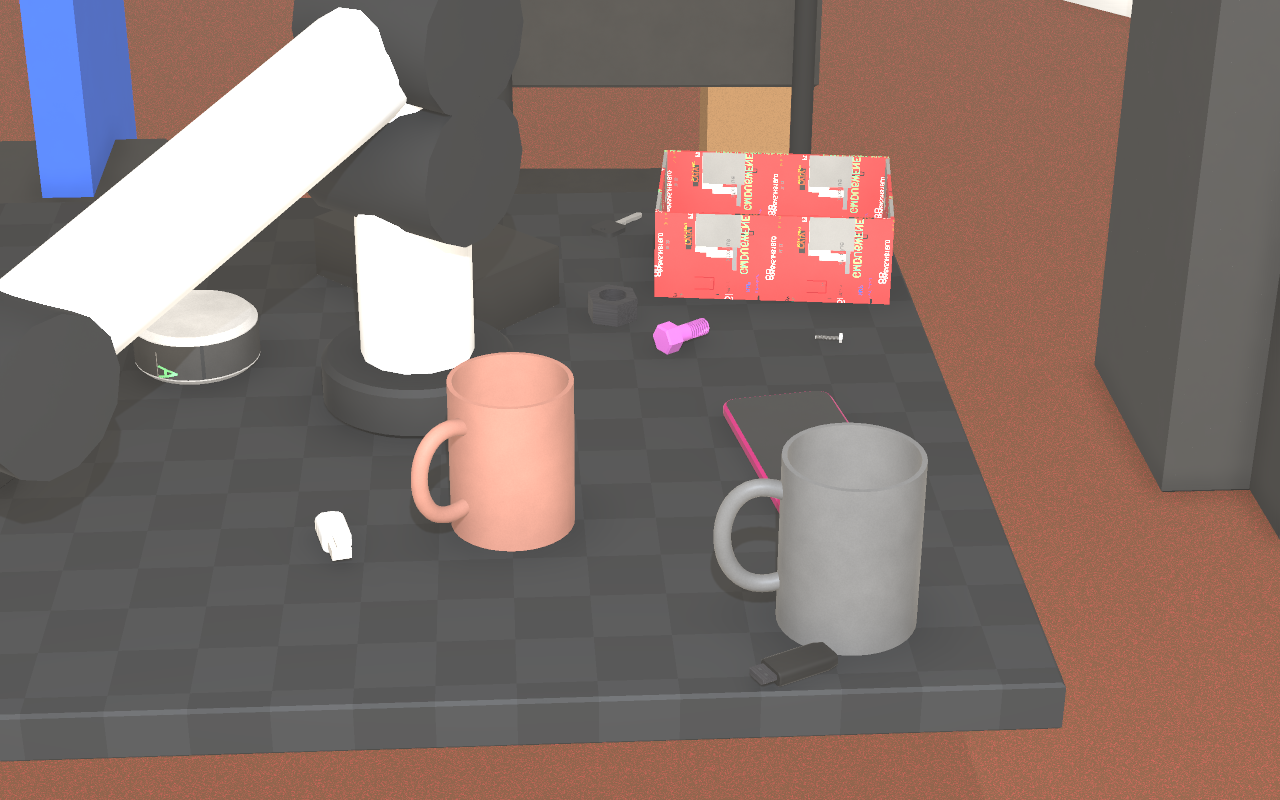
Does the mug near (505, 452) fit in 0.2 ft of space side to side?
no

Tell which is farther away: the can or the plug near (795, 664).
the can

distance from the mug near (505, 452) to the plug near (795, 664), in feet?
0.7 ft

